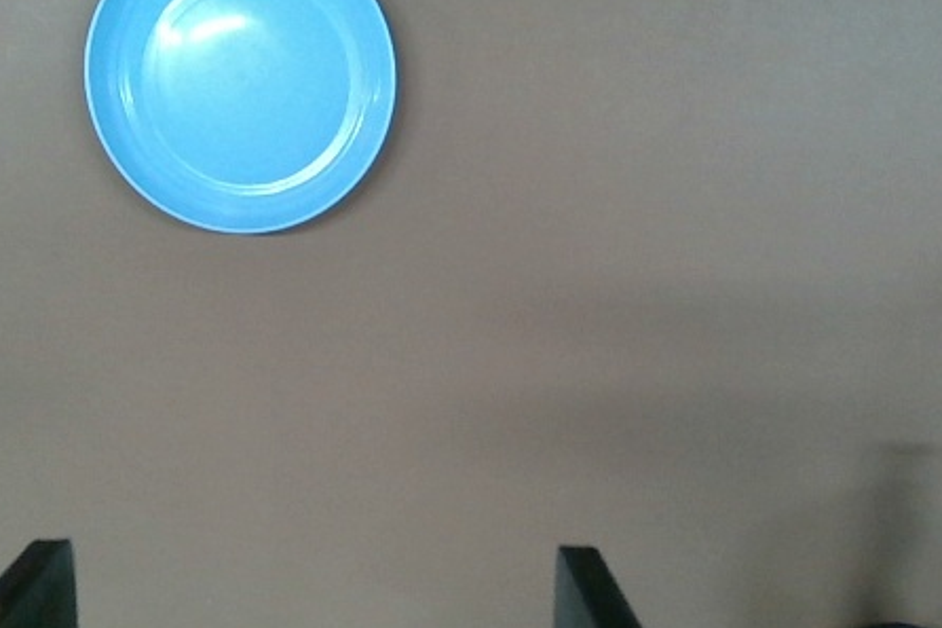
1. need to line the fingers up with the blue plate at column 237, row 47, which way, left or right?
Left.
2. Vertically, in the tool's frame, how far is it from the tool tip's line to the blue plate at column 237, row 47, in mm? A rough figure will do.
Up 159 millimeters.
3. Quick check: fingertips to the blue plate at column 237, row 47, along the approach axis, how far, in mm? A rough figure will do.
391 millimeters.
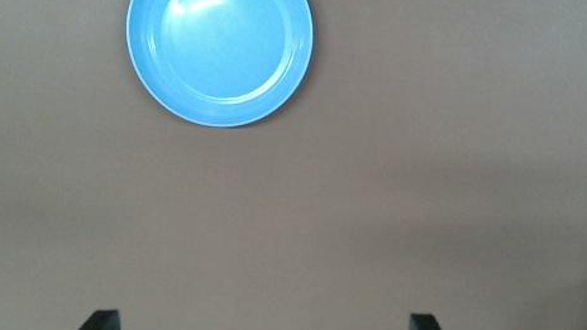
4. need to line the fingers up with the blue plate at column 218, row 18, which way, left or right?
Left.
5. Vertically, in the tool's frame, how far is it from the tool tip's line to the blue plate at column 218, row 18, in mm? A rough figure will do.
Up 156 millimeters.
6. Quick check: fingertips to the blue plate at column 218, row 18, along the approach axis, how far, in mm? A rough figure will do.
391 millimeters.
